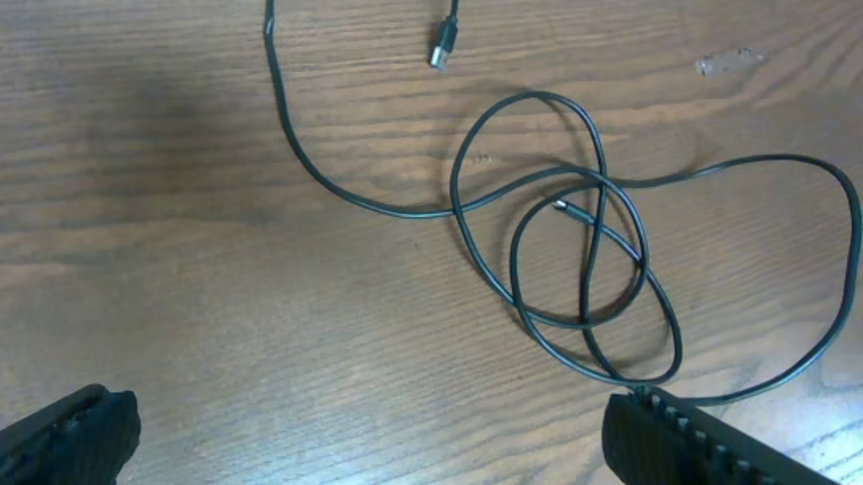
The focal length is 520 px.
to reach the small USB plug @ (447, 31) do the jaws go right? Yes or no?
Yes
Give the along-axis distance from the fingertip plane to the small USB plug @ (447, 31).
Close to 12.0 in.
